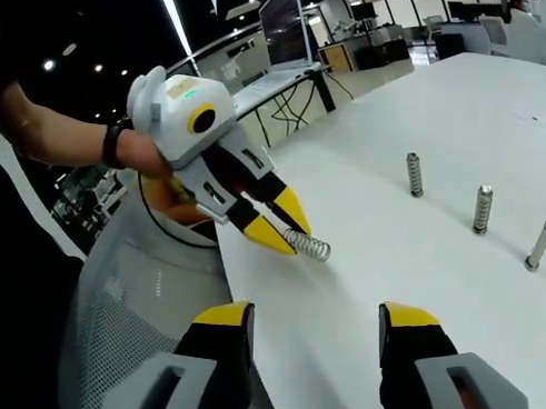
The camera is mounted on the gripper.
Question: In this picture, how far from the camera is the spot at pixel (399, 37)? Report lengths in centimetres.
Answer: approx. 353.5 cm

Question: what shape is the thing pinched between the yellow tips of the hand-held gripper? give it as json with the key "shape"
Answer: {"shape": "coiled cylinder"}

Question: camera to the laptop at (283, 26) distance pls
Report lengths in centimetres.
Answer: approx. 49.9 cm

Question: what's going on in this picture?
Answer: someone is using a white hand-held gripper with yellow tips to hold a metal spring over a white table in an office-like room, with more springs standing upright on the table.

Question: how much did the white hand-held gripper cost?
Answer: i can't tell its price from a photo.

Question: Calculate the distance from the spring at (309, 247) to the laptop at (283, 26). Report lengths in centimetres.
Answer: approx. 59.7 cm

